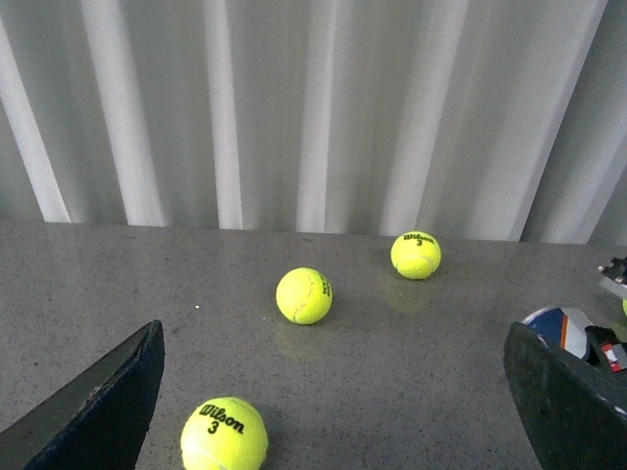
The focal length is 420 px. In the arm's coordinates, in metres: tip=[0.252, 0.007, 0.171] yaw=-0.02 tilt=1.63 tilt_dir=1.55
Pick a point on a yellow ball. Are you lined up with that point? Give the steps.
Yellow ball: at (224, 436)
Where the gripper would land if it went straight down: below the picture
Gap right in the picture ≈ -0.055 m
Gap up in the picture ≈ 0.135 m
Picture right, in the arm's axes = (cos(yaw), sin(yaw)) = (cos(-0.02), sin(-0.02)) = (1.000, -0.020)
Picture up, in the arm's axes = (-sin(yaw), cos(yaw)) = (0.020, 1.000)
Move = gap right · picture right + gap up · picture up = -0.055 · (1.000, -0.020) + 0.135 · (0.020, 1.000) = (-0.052, 0.136) m
Goal = tip + move = (0.252, 0.007) + (-0.052, 0.136) = (0.200, 0.143) m
Distance to move = √((-0.052)² + 0.136²) = 0.146 m
Lined up (within 0.02 m)? 0.146 ≥ 0.02, so no
